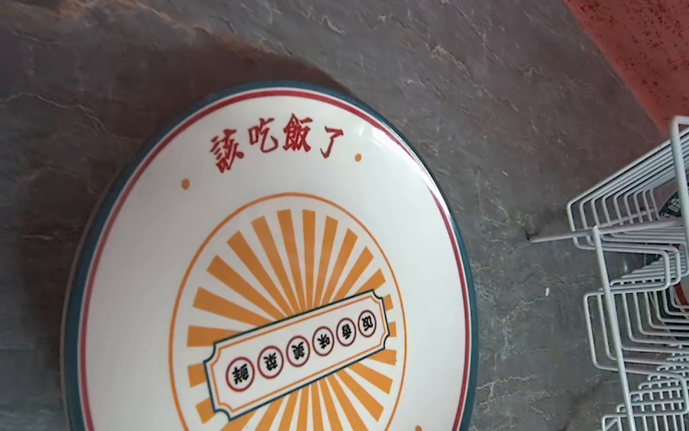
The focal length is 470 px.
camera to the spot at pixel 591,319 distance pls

~41.8 cm

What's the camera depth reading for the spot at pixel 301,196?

~22.3 cm

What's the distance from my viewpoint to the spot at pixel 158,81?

~20.1 cm

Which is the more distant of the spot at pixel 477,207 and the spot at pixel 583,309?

the spot at pixel 583,309

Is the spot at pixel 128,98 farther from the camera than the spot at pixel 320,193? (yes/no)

no

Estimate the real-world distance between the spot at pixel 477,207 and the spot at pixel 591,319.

~18.3 cm

